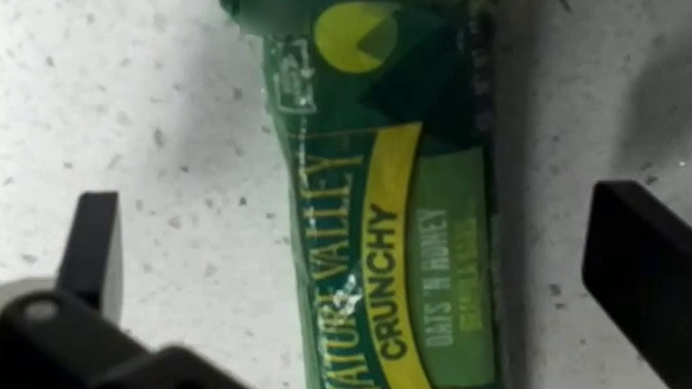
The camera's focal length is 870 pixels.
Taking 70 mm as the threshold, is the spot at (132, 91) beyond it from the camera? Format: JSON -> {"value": true}
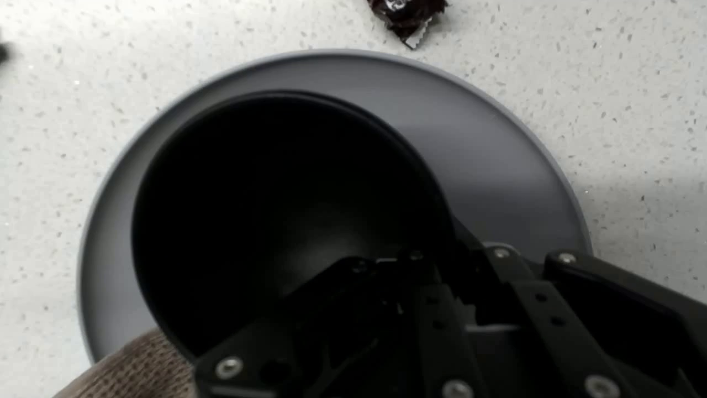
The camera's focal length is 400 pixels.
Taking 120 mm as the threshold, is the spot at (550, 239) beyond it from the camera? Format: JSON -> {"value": true}
